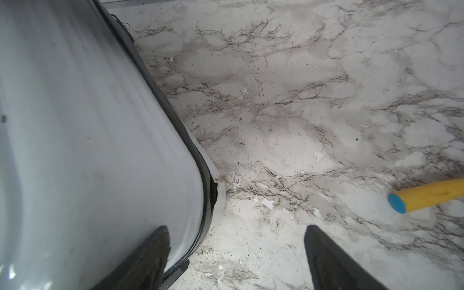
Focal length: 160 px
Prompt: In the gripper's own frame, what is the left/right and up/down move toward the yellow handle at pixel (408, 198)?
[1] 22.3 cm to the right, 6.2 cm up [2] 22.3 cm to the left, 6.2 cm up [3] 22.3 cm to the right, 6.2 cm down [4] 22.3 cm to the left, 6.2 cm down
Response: 3

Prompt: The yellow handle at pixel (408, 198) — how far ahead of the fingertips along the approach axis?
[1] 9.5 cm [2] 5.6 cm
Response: 1

